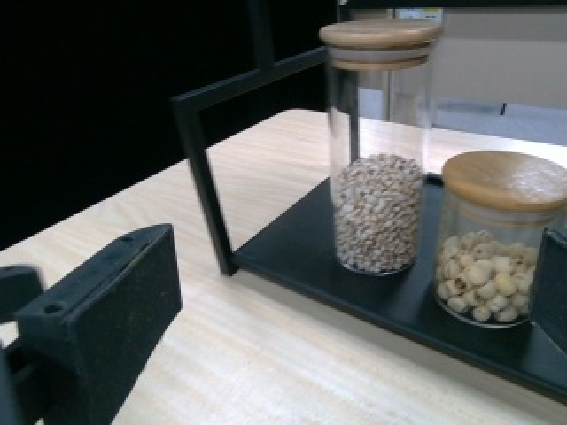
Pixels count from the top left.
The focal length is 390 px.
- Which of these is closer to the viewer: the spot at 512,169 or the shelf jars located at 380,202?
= spot at 512,169
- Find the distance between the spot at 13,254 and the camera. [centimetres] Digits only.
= 41.1
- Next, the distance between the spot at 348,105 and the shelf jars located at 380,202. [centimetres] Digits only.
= 7.5
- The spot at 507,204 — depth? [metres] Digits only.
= 0.207
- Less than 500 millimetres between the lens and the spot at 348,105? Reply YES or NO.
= YES
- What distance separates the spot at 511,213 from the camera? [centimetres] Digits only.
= 21.1
